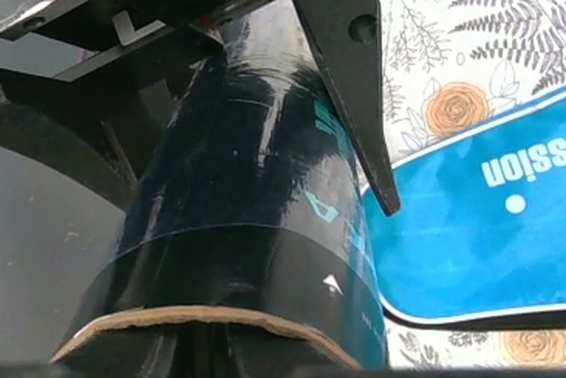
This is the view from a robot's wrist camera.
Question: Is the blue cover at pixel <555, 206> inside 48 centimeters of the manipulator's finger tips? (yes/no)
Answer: Yes.

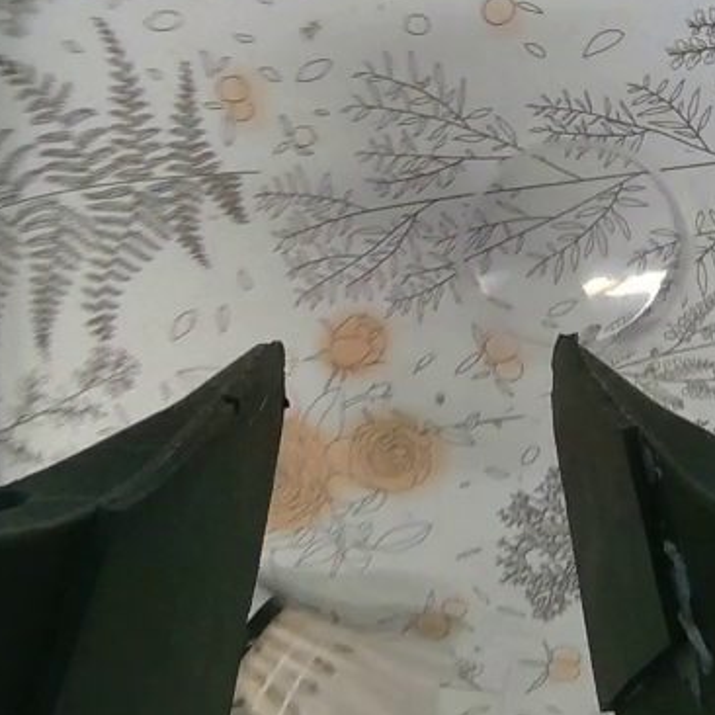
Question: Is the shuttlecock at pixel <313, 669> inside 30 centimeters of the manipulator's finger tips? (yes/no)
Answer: Yes.

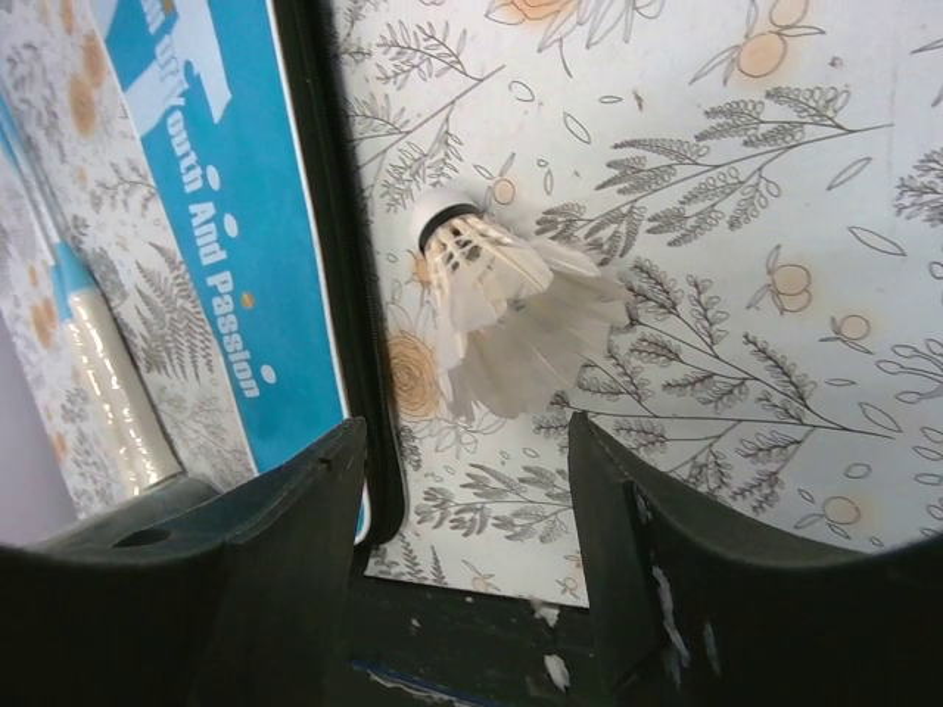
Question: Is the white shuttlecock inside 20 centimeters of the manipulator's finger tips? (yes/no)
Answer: Yes.

